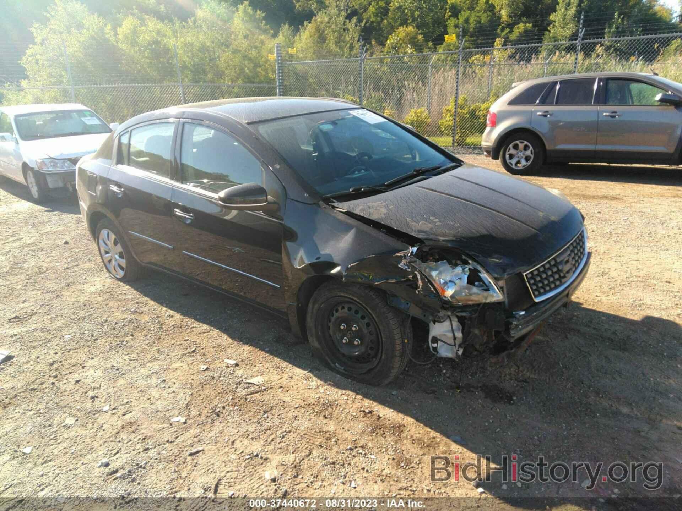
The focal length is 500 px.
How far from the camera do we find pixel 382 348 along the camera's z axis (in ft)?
10.1

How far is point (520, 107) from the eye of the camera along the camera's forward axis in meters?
8.95

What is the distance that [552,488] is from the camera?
2.47 metres

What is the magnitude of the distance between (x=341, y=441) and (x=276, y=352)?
44.5 inches

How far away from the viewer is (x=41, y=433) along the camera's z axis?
3086mm

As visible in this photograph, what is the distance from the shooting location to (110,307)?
4730 mm

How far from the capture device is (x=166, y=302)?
4777 mm

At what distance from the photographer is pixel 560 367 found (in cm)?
339

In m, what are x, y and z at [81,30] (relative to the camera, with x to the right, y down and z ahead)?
(-10.79, -9.37, 20.84)

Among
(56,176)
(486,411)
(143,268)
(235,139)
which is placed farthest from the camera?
(56,176)

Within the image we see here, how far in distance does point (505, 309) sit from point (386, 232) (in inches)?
31.3

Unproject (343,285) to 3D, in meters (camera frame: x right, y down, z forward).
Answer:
(0.02, 0.19, 3.09)

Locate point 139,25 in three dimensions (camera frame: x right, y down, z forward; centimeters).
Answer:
(-811, -923, 2012)

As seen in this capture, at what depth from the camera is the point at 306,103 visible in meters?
4.33

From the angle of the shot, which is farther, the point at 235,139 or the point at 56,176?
the point at 56,176

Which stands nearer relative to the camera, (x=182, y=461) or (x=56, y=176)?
(x=182, y=461)

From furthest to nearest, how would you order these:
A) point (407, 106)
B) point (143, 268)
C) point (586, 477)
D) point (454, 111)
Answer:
point (407, 106), point (454, 111), point (143, 268), point (586, 477)

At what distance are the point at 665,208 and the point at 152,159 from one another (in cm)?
648

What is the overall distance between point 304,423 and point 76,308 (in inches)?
115

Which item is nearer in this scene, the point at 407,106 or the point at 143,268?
the point at 143,268

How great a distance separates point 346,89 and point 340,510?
16.4 m

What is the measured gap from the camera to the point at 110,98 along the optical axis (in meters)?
17.2

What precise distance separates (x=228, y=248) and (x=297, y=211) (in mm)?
757
